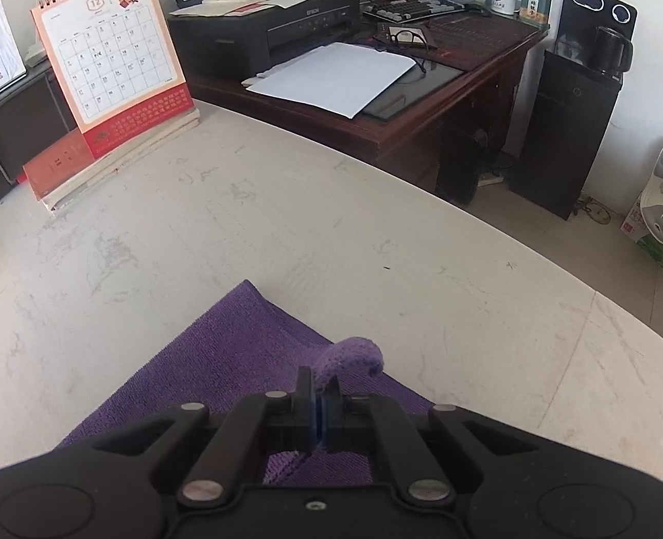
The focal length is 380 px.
For this image, determine the depth of the spot at [82, 224]. Tell me briefly. -> 41.1 centimeters from the camera.
how far behind the spot at [69, 5], depth-wise, is the spot at [360, 67]? Tell me briefly. -> I'd say 36.2 centimeters.
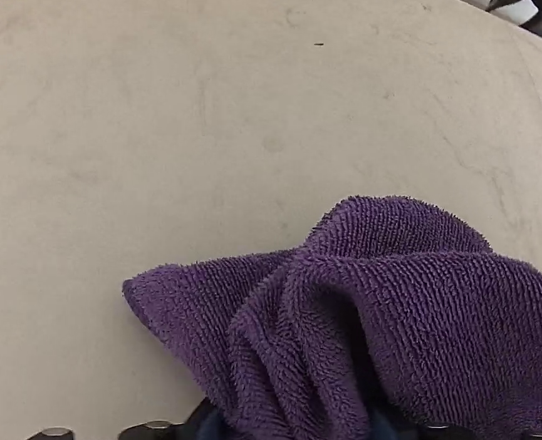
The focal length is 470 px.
For this image, determine the depth of the spot at [143, 414]. Tell me briefly. -> 15.1 centimeters from the camera.
how far behind the spot at [74, 346], depth-wise, is the spot at [119, 191]? Tell me briefly. -> I'd say 3.1 centimeters.
